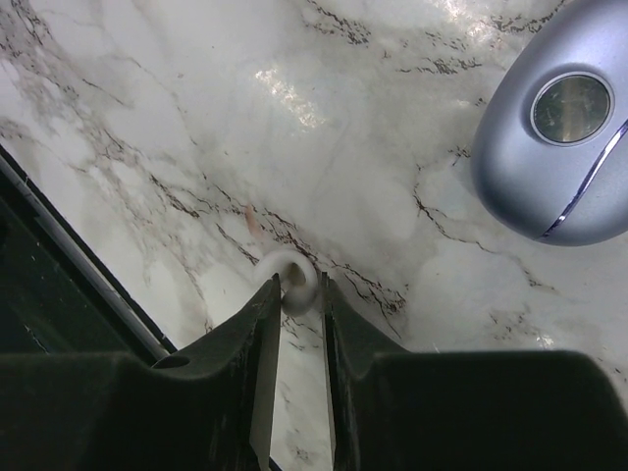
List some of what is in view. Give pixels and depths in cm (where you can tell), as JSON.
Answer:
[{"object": "small pale ring-tipped earbud", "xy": [292, 280]}, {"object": "lavender-blue charging case", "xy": [564, 129], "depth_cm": 8.7}]

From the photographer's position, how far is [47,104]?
19.1 cm

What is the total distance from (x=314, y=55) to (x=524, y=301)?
11.0 centimetres

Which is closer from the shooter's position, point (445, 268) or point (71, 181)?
point (445, 268)

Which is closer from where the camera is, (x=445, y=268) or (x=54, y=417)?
(x=54, y=417)

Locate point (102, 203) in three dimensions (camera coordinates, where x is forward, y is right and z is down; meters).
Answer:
(0.196, -0.109, -0.017)

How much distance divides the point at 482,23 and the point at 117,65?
0.147 metres

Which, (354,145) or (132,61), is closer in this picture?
(354,145)

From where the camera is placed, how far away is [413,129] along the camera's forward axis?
127mm

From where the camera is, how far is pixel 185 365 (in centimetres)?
7.1

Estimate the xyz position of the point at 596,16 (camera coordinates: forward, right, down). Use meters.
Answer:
(0.082, 0.060, -0.047)

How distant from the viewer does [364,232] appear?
0.472 feet

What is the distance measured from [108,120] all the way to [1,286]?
16.0 centimetres

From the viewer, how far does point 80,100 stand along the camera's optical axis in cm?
18.1

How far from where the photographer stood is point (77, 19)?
16.9 centimetres

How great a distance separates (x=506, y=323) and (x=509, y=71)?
0.269ft

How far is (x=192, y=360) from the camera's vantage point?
75 millimetres

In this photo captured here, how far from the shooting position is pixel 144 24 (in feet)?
0.512
